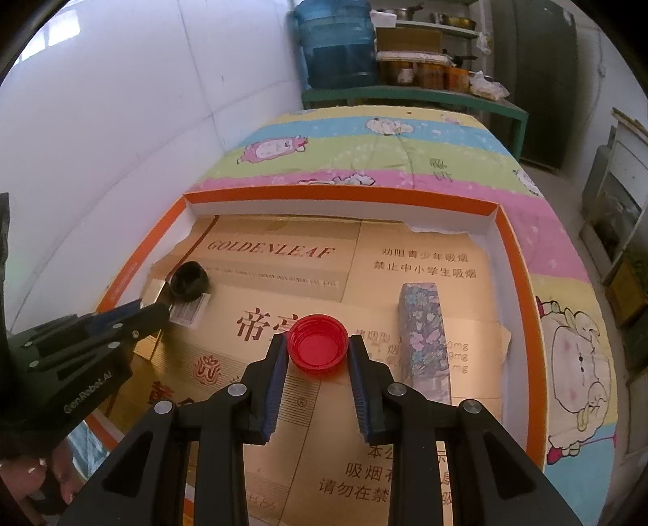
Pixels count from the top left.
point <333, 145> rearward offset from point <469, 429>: 27.2 cm
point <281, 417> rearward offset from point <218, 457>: 6.9 cm
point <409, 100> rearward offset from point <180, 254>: 42.7 cm
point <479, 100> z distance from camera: 53.0 cm
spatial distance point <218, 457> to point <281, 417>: 7.5 cm
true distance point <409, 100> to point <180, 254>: 82.5 cm
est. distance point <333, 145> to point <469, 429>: 35.9 cm
